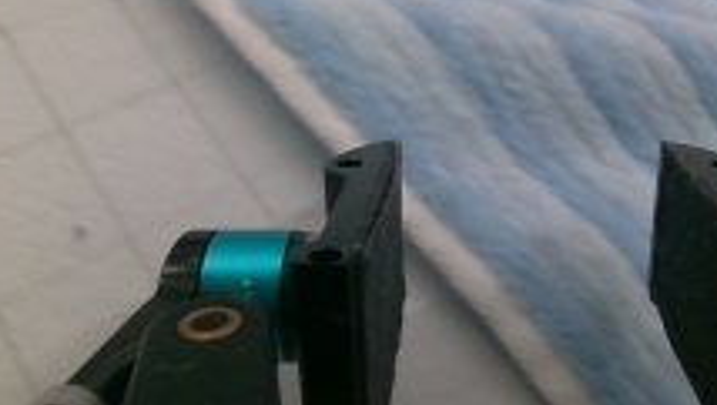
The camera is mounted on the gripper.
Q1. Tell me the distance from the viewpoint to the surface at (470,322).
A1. About 11.4 cm from the camera.

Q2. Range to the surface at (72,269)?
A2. 11.4 cm, roughly.

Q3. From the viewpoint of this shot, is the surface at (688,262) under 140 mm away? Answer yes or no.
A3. yes

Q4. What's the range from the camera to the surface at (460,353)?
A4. Maybe 11.2 cm.

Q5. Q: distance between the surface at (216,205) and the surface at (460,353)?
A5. Just about 4.5 cm.

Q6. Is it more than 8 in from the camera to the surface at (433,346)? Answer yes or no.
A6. no

